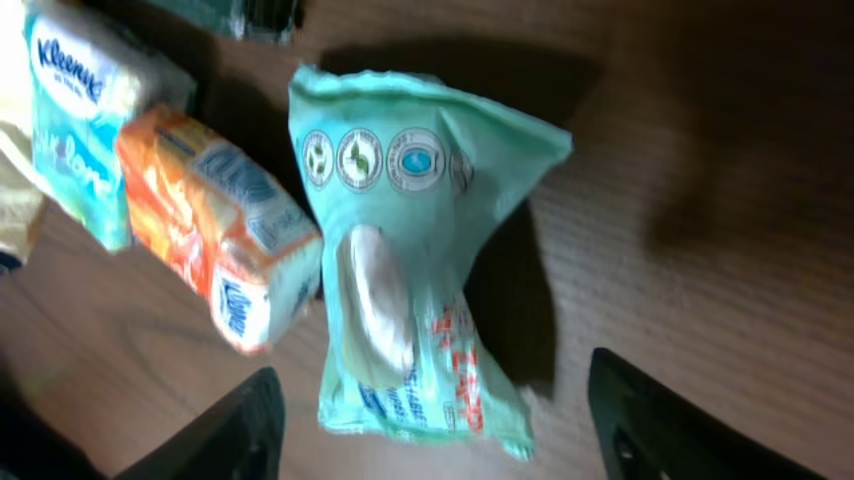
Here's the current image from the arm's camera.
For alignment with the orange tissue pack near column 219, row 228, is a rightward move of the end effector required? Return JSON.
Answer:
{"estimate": false}
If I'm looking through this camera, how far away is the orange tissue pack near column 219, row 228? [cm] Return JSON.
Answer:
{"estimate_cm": 12.2}
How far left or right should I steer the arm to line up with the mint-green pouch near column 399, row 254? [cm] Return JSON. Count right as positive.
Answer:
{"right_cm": -0.5}
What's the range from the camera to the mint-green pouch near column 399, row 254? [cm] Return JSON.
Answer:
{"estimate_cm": 10.2}
